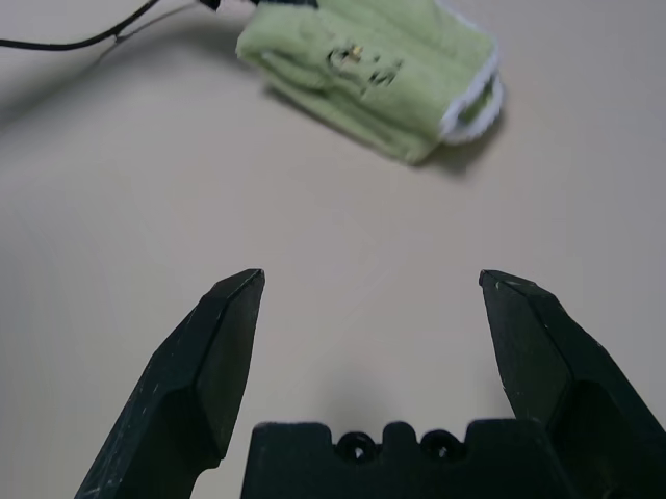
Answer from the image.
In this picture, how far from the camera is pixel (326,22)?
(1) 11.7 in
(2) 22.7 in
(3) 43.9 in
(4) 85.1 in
(1) 11.7 in
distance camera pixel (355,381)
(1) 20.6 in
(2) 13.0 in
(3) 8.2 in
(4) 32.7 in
(3) 8.2 in
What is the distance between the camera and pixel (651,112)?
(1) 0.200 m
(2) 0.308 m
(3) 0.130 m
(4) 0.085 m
(2) 0.308 m
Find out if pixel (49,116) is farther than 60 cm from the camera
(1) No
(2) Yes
(1) No
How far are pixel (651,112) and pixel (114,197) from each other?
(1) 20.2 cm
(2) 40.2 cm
(2) 40.2 cm
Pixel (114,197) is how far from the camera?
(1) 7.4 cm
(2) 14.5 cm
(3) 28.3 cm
(3) 28.3 cm
